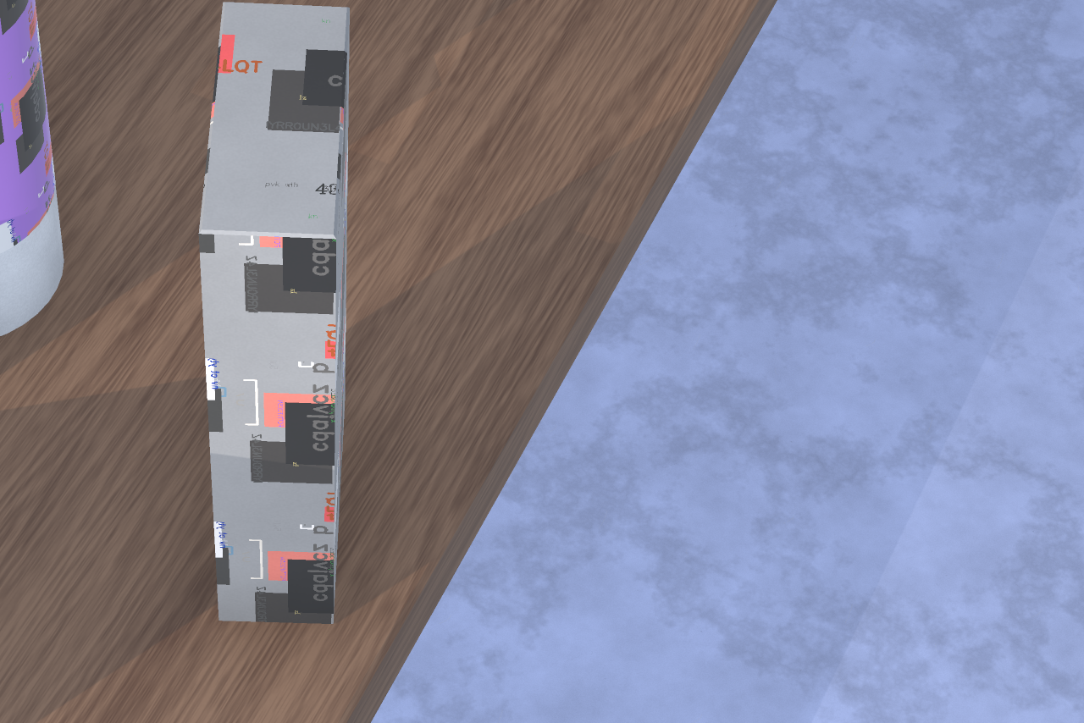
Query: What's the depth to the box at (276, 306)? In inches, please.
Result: 27.7 in.
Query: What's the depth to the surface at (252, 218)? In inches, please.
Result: 27.0 in.
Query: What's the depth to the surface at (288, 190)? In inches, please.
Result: 27.3 in.
